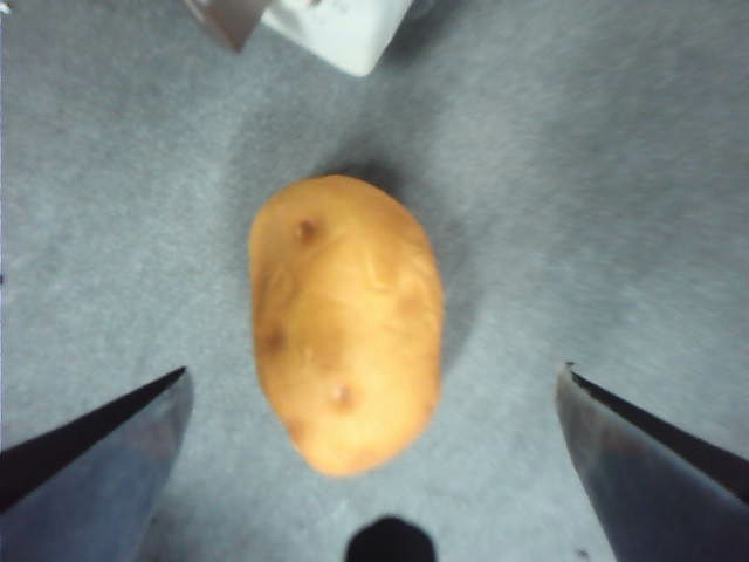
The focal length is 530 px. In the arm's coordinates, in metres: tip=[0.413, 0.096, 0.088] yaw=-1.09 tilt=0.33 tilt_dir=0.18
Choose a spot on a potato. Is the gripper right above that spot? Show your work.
Potato: at (346, 287)
Where the gripper would land: (379, 372)
Gap right in the picture ≈ -0.009 m
Gap up in the picture ≈ 0.023 m
Picture right, in the arm's axes = (cos(yaw), sin(yaw)) = (cos(-1.09), sin(-1.09)) = (0.462, -0.887)
Picture up, in the arm's axes = (-sin(yaw), cos(yaw)) = (0.887, 0.462)
Move = gap right × picture right + gap up × picture up = -0.009 × (0.462, -0.887) + 0.023 × (0.887, 0.462) = (0.016, 0.019) m
New position = tip + move = (0.413, 0.096) + (0.016, 0.019) = (0.429, 0.115) m
Distance to move = √(0.016² + 0.019²) = 0.025 m
Lined up (within 0.02 m)? 0.025 ≥ 0.02, so no
